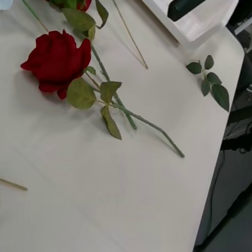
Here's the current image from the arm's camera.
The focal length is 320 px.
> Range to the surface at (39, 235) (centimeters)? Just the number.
36
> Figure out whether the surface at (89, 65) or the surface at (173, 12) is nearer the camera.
surface at (173, 12)
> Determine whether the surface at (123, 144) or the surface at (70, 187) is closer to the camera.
surface at (70, 187)
